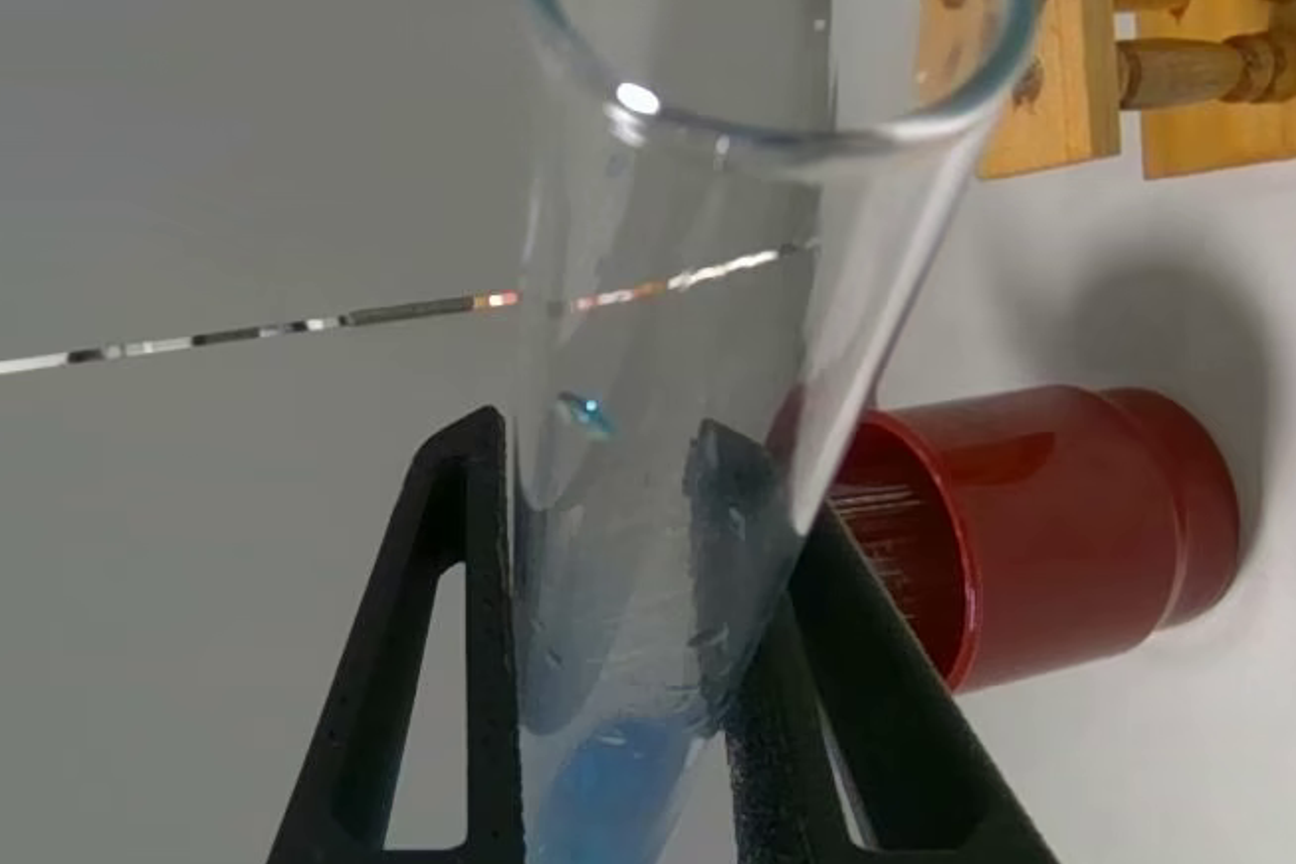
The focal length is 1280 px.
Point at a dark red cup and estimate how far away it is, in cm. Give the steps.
Pixel: (1039, 504)
Endpoints: (1007, 393), (1075, 662)
Apparent size = sqrt((1075 - 1007)^2 + (662 - 393)^2) = 277 px
Physical size ≈ 7.3 cm
Distance from the camera = focal length * physical size / apparent size = 1280 * 7.3 / 277 = 33.7 cm
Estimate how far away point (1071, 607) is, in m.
0.32
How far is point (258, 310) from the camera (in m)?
0.43
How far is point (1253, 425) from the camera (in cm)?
33.0
